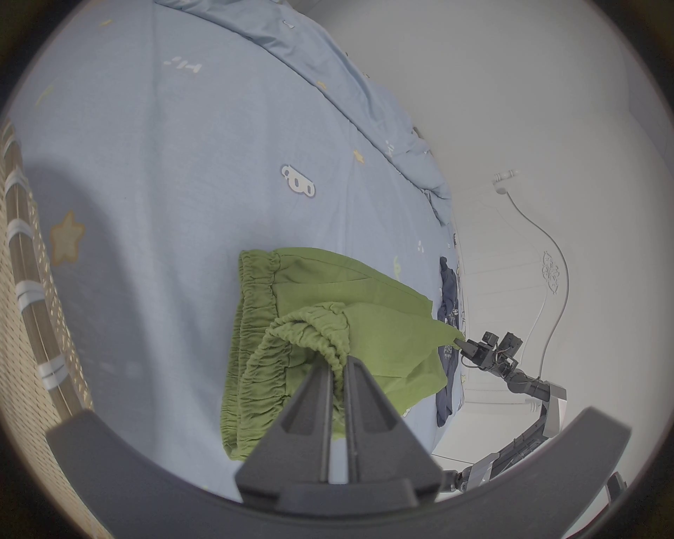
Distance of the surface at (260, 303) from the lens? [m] 0.13 m
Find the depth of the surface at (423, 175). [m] 0.59 m
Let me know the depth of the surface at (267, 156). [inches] 7 in
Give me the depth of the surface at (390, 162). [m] 0.47 m
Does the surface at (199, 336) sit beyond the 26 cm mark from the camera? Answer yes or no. No
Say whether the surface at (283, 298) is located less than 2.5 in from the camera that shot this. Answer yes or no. No
